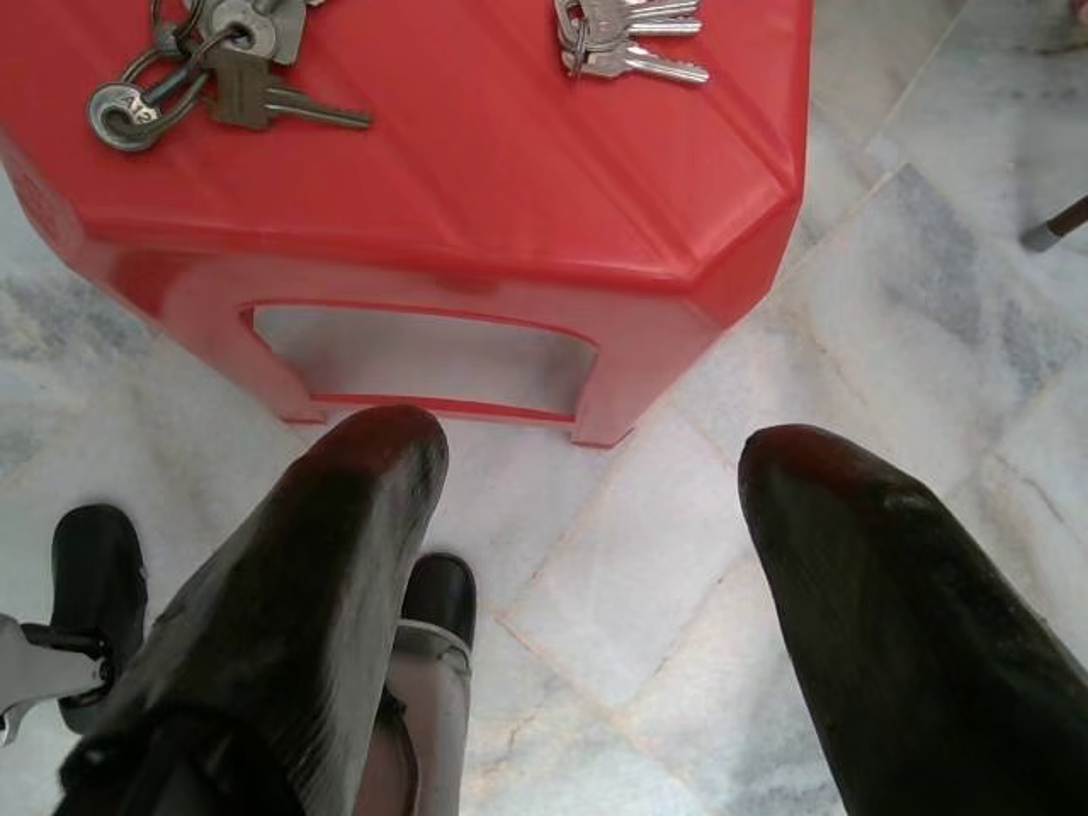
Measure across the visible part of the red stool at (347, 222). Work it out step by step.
Physical span ≈ 26.9 cm
Edge pixels: (33, 222), (793, 222)
Span in the image = 793 − 33 = 760 px
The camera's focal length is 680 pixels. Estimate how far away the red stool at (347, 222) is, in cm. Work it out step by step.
Distance = focal length × physical span / span in the image = 680 × 26.9 / 760 = 24.1 cm
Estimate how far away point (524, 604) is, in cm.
64.9
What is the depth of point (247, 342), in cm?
34.3
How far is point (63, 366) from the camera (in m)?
0.630
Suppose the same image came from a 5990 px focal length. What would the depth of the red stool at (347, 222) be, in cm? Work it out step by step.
Distance = focal length × physical span / span in the image = 5990 × 26.9 / 760 = 212.0 cm
